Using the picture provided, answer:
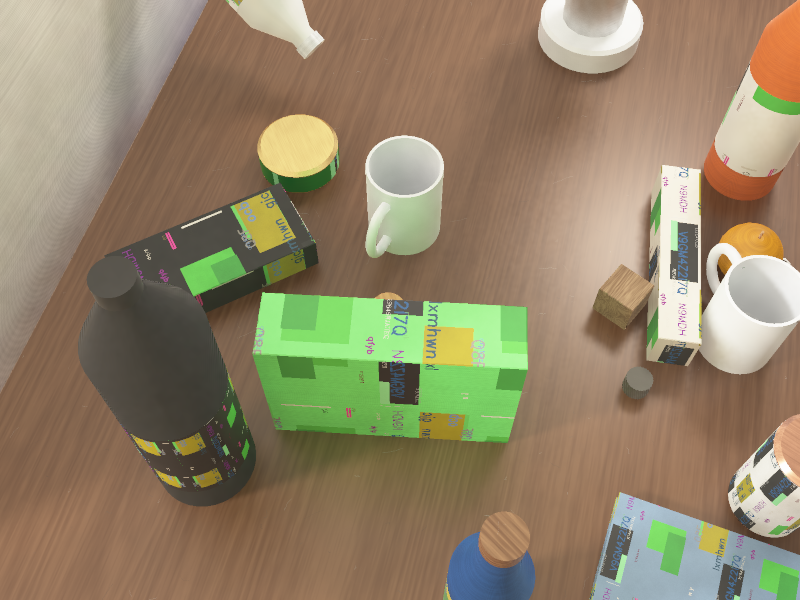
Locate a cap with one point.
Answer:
(637, 382)

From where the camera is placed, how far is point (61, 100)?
939 mm

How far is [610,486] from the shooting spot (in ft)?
2.64

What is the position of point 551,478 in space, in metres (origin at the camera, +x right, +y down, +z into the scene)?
(0.134, 0.158, 0.808)

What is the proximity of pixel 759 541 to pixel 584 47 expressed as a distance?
0.56 m

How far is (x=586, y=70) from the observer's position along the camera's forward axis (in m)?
1.04

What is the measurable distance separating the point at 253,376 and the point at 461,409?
0.696 feet

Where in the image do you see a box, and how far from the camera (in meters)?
[391,366], 0.703 meters

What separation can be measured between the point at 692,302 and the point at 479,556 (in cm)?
38.6

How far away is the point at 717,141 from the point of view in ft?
3.08

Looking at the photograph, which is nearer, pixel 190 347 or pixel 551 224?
pixel 190 347

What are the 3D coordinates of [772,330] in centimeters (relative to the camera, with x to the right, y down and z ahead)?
(32.0, 2.6, 78.4)

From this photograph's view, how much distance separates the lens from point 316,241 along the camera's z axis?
3.068 feet

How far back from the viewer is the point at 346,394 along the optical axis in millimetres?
754

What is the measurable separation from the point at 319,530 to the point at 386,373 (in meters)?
0.17

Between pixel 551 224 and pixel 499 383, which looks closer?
pixel 499 383

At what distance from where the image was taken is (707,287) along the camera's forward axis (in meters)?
0.91

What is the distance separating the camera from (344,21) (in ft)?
3.59

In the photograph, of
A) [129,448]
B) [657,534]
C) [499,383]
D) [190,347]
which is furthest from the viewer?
[129,448]
